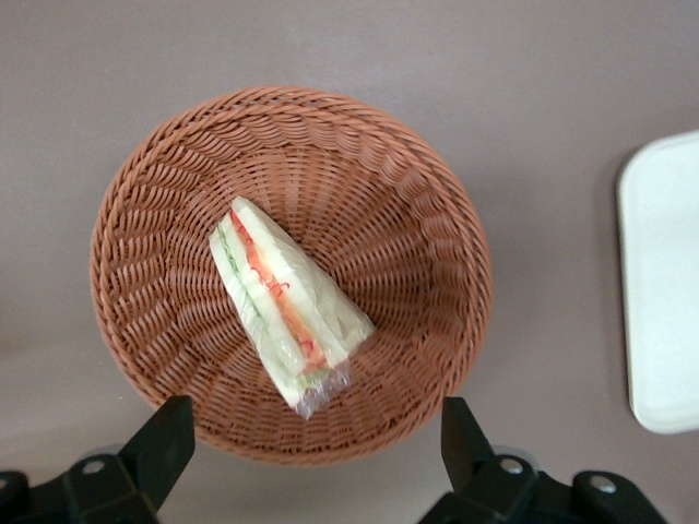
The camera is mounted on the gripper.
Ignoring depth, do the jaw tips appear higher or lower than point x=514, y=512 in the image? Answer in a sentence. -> The jaw tips are higher in the image.
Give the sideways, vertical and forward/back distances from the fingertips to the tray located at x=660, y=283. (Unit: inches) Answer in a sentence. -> From the current fingertip position, the tray is reached by moving 10.8 in to the right, 0.3 in up and 7.7 in forward.
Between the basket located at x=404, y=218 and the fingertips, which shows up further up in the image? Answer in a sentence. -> The basket located at x=404, y=218 is further up in the image.
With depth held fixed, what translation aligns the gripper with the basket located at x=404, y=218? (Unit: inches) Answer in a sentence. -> Lining up the fingers on the basket means moving them 2.1 in to the right and 2.4 in up.
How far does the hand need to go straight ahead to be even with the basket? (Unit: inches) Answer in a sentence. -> Along the gripper's pointing direction, the basket lies ahead of the fingertips by 7.2 in.
